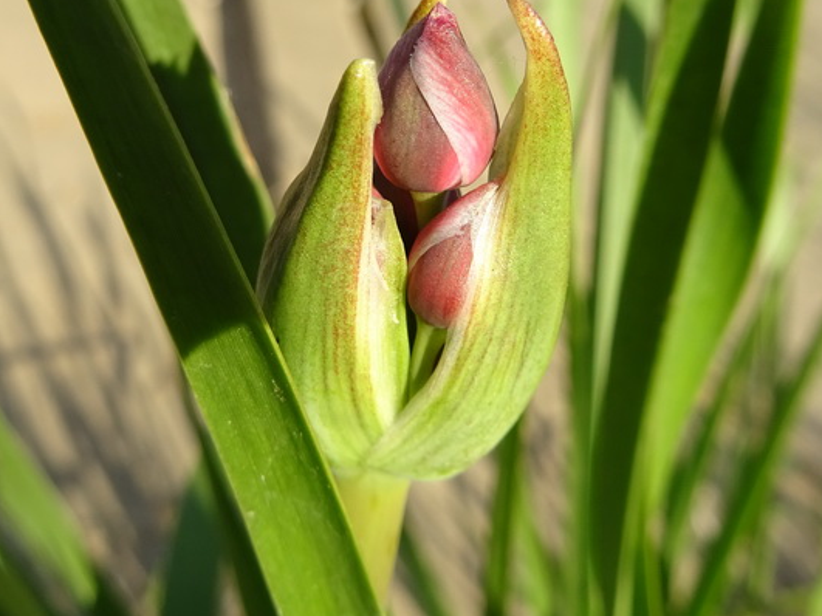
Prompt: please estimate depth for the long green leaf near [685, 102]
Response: 18.5cm.

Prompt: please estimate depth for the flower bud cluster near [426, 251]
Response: 15.1cm.

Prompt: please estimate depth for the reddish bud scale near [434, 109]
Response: 15.1cm.

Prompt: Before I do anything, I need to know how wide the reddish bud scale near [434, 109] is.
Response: 1.1cm.

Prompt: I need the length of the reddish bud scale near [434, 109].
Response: 1.8cm.

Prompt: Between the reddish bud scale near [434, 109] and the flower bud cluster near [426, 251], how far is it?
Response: 1.4cm.

